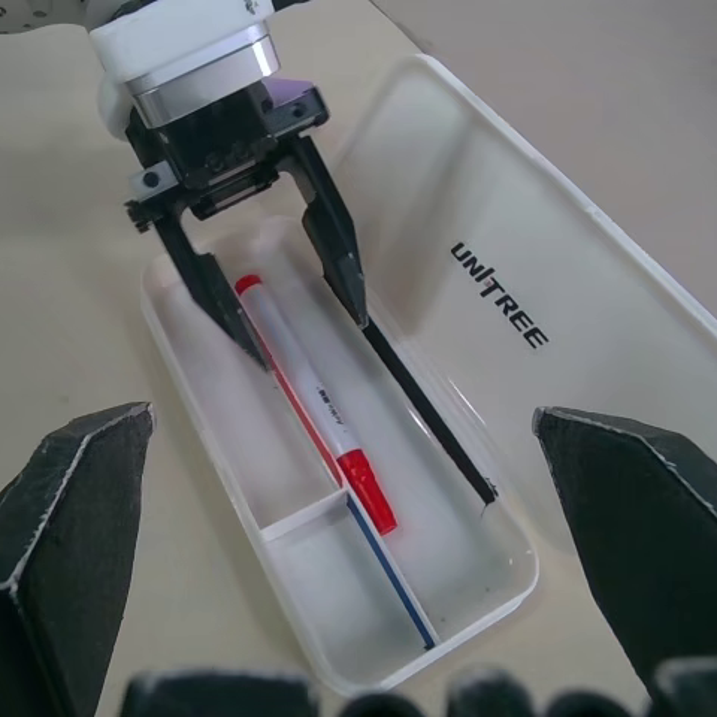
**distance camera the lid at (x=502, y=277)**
About 21.4 cm

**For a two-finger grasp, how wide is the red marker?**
About 1.4 cm

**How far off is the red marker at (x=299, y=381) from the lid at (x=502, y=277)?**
About 8.7 cm

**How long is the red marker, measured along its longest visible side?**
About 12.3 cm

